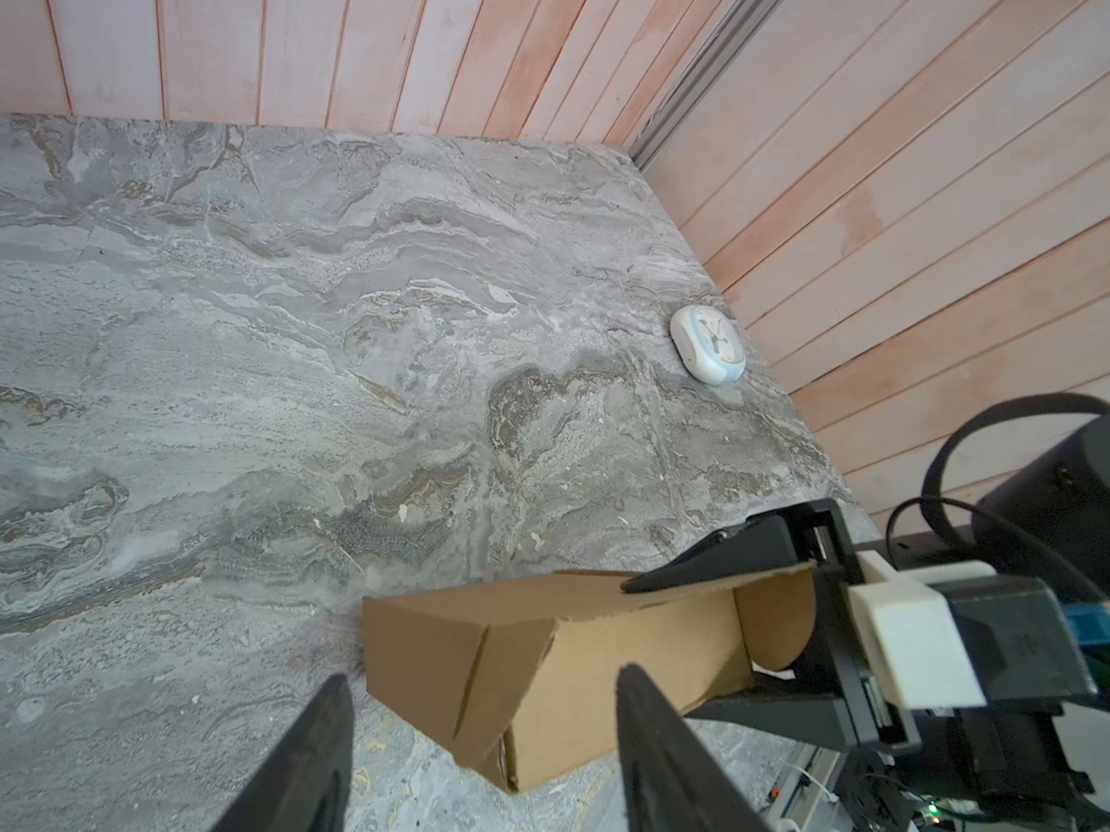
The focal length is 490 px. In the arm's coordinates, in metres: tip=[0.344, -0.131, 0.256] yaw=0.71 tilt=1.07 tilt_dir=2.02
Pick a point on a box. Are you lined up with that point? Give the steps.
Box: pixel (495, 662)
Spot straight below the gripper: (301, 726)
Gap right in the image ≈ 0.039 m
Gap up in the image ≈ 0.015 m
Image right, in the arm's axes = (cos(yaw), sin(yaw)) = (cos(0.71), sin(0.71)) = (0.758, 0.652)
Image up, in the arm's axes = (-sin(yaw), cos(yaw)) = (-0.652, 0.758)
Move = gap right × image right + gap up × image up = 0.039 × (0.758, 0.652) + 0.015 × (-0.652, 0.758) = (0.020, 0.037) m
New position = tip + move = (0.344, -0.131) + (0.020, 0.037) = (0.364, -0.094) m
Distance to move = √(0.020² + 0.037²) = 0.042 m
Lined up (within 0.02 m)? 0.042 ≥ 0.02, so no
